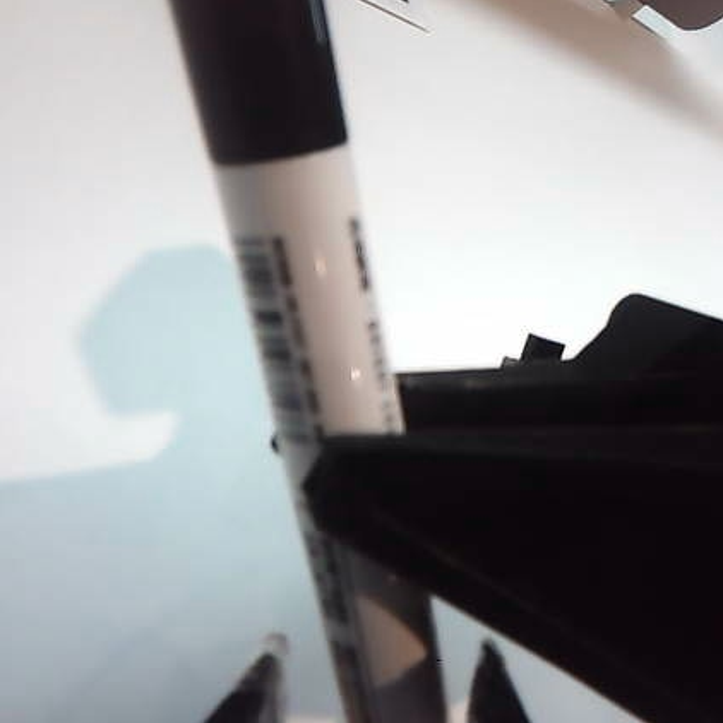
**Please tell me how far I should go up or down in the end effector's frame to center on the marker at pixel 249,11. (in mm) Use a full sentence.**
In end-effector coordinates, the vertical delta from the gripper's pointing axis to the marker at pixel 249,11 is 74 mm up.

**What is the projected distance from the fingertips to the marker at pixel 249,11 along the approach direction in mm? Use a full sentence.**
The remaining forward travel before the fingers are even with the marker at pixel 249,11 is 7 mm.

